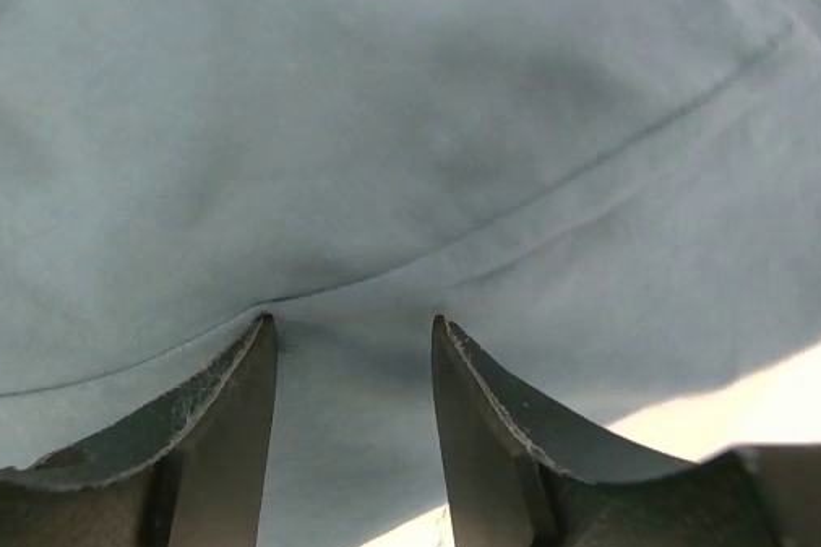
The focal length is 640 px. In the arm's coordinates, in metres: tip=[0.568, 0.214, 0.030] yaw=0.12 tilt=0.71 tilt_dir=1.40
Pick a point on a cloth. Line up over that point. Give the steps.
Cloth: pixel (552, 103)
Going straight down, the gripper lands at: (345, 326)
Offset right in the image ≈ 0.051 m
Offset up in the image ≈ 0.053 m
Image right, in the arm's axes = (cos(yaw), sin(yaw)) = (cos(0.12), sin(0.12)) = (0.993, 0.120)
Image up, in the arm's axes = (-sin(yaw), cos(yaw)) = (-0.120, 0.993)
Move = offset right × image right + offset up × image up = 0.051 × (0.993, 0.120) + 0.053 × (-0.120, 0.993) = (0.044, 0.059) m
New position = tip + move = (0.568, 0.214) + (0.044, 0.059) = (0.612, 0.273) m
Length of the move = √(0.044² + 0.059²) = 0.074 m
Lined up before the move (within 0.02 m)? 0.074 ≥ 0.02, so no
